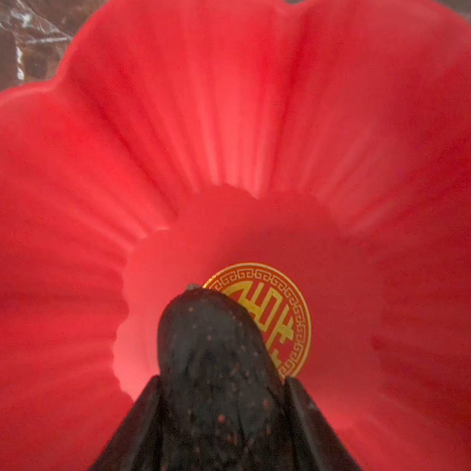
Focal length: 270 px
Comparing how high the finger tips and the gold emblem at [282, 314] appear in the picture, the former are lower.
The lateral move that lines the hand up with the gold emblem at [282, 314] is 3.2 centimetres right.
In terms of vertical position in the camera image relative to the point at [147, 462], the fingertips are further up.
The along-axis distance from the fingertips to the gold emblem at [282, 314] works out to 3.9 centimetres.
